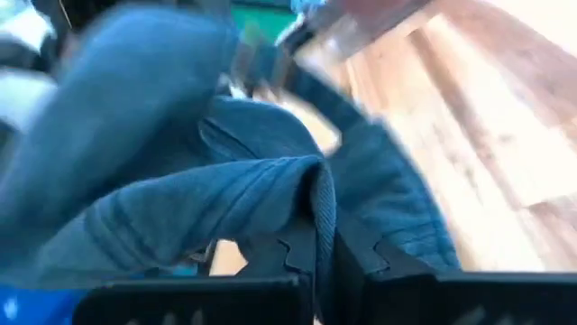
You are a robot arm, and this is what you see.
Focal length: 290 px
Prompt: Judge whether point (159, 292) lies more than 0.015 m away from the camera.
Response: yes

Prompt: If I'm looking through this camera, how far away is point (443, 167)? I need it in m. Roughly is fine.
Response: 0.24 m

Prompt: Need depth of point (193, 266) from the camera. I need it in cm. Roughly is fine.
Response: 37 cm

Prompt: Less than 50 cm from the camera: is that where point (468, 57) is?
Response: yes

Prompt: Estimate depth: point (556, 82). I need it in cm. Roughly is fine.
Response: 21 cm

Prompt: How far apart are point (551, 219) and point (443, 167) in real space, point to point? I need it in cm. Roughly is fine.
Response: 8 cm

